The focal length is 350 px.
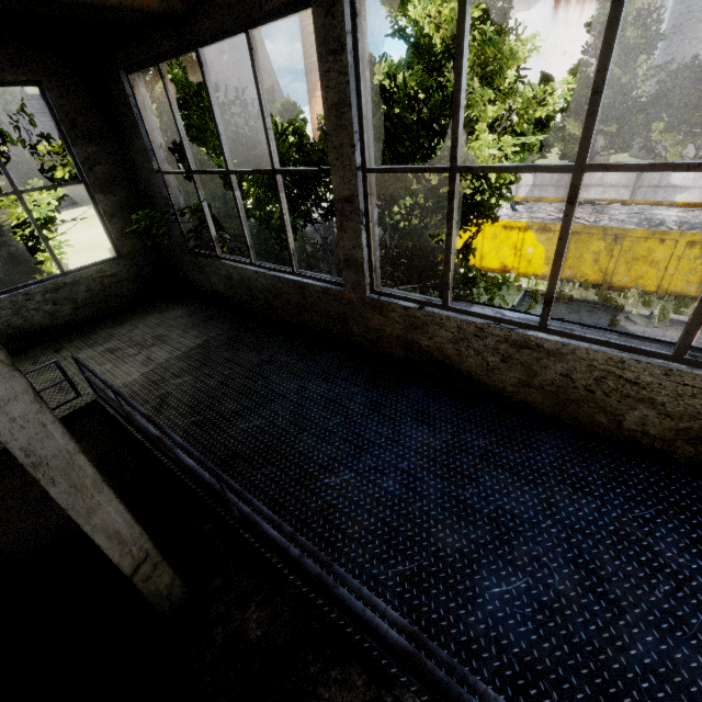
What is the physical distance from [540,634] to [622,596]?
614 millimetres

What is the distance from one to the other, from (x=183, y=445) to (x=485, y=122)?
10.1m

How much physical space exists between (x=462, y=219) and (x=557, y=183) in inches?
639

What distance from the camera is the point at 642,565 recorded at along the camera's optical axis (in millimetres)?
2352

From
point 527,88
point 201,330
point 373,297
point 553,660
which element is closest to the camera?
point 553,660

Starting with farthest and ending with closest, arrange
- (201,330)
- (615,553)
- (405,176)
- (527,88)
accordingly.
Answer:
(527,88) > (405,176) > (201,330) > (615,553)

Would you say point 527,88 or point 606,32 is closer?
point 606,32

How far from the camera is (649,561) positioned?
7.77 feet

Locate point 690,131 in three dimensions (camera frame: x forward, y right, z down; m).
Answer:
(17.22, 16.65, -10.79)

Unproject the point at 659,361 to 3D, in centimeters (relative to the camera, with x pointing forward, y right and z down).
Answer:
(266, 234, 8)

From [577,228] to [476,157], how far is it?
8.58 meters

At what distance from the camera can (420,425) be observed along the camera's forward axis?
11.8 ft

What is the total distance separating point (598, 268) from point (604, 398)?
14742 mm

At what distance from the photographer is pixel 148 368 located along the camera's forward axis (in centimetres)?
500

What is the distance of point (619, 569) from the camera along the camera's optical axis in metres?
2.34

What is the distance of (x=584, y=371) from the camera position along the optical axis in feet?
9.86

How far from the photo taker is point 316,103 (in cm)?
5781

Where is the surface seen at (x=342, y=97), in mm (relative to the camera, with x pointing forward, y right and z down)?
(3141, -74, -2272)

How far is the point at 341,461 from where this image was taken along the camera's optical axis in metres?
3.31

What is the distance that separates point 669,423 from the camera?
2793 millimetres

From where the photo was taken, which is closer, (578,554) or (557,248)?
(578,554)

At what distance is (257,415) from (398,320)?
75.9 inches

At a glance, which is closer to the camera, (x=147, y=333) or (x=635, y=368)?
(x=635, y=368)
